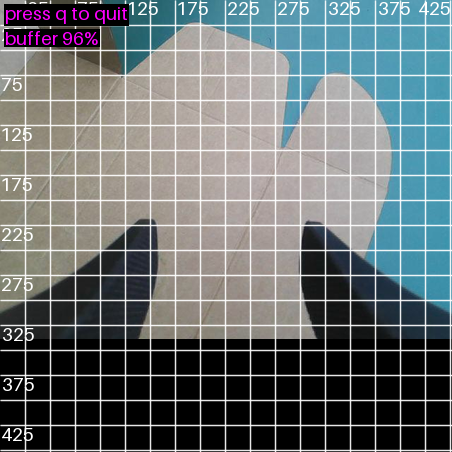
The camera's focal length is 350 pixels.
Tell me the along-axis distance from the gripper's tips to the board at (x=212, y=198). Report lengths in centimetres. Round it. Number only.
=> 18
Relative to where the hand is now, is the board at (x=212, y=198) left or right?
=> left
